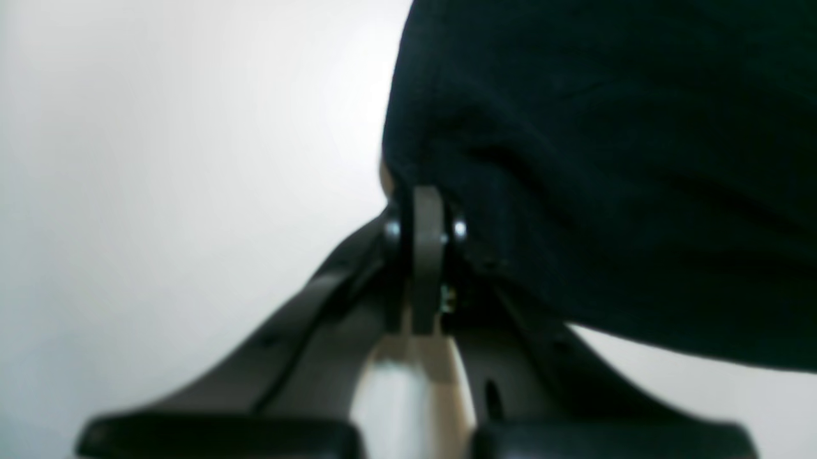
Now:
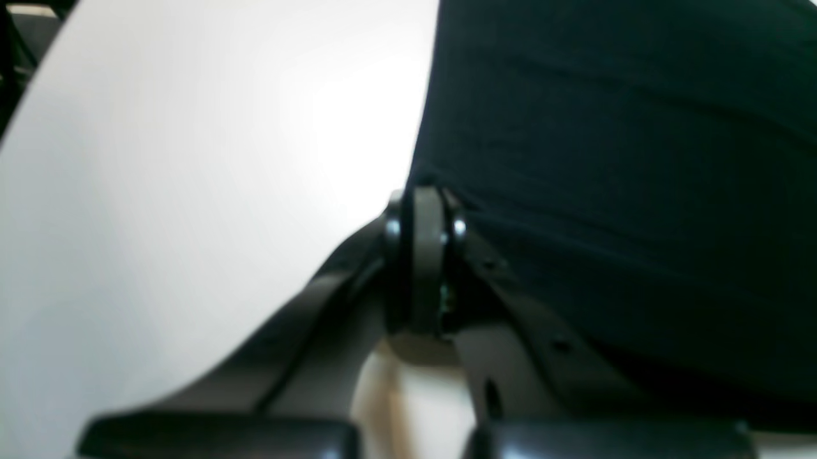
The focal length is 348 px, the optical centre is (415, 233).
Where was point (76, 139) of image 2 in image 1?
out of view
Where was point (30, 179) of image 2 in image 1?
out of view
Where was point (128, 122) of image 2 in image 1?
out of view
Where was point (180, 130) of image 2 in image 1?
out of view
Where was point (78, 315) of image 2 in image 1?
out of view
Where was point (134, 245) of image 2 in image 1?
out of view
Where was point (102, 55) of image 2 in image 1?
out of view
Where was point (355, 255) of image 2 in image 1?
on the gripper
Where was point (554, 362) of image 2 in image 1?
on the gripper
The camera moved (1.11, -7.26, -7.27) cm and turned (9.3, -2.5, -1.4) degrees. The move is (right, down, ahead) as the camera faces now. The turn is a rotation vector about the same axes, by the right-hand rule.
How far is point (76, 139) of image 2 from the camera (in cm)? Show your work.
In image 1: out of view, so can't triangulate
Depth ≈ 23.1 cm
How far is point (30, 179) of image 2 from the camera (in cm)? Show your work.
In image 1: out of view, so can't triangulate
Depth ≈ 22.4 cm
